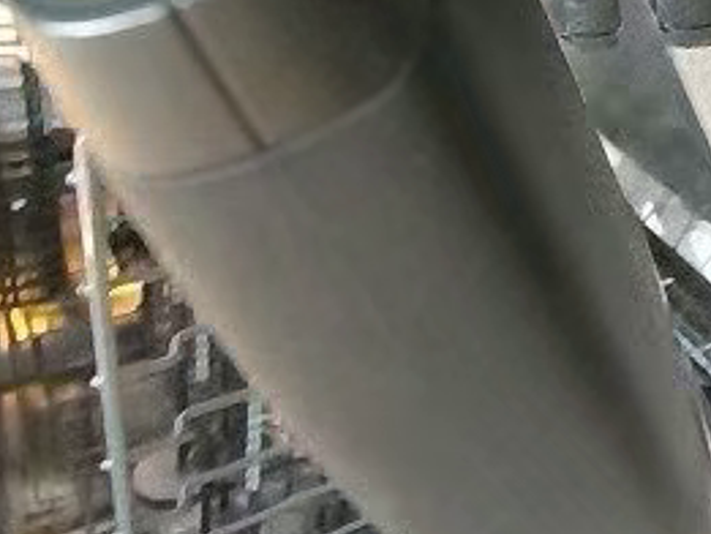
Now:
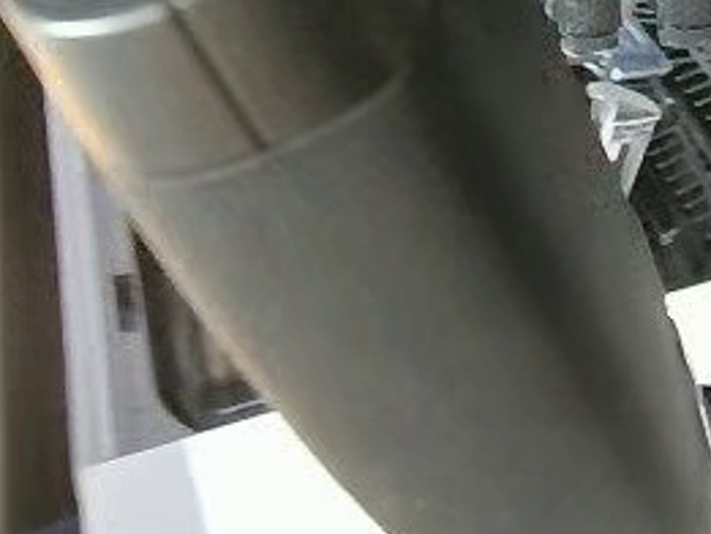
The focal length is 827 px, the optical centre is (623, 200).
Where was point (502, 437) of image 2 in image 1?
on the gripper
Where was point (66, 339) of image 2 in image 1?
out of view
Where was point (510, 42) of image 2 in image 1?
on the gripper
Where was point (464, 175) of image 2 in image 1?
on the gripper
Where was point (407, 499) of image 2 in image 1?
on the gripper
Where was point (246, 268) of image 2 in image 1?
on the gripper
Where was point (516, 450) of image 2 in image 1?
on the gripper
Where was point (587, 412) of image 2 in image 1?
on the gripper
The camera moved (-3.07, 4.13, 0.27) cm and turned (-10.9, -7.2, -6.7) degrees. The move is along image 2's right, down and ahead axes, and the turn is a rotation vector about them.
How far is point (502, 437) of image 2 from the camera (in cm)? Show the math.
Match in image 1: it moves with the camera, so can't triangulate
Depth by eye ≈ 7.6 cm
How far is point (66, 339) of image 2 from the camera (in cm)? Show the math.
Match in image 1: out of view, so can't triangulate
Depth by eye ≈ 34.6 cm
